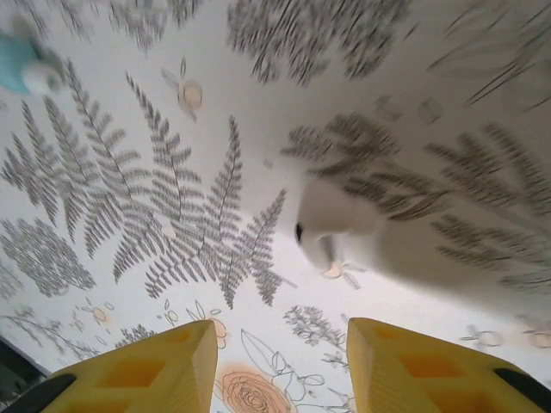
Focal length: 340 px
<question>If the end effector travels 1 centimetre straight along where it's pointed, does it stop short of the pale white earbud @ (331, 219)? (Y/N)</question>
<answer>Y</answer>
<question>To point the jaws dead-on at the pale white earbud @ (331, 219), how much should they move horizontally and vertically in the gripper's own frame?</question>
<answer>right: 1.6 centimetres; up: 2.3 centimetres</answer>
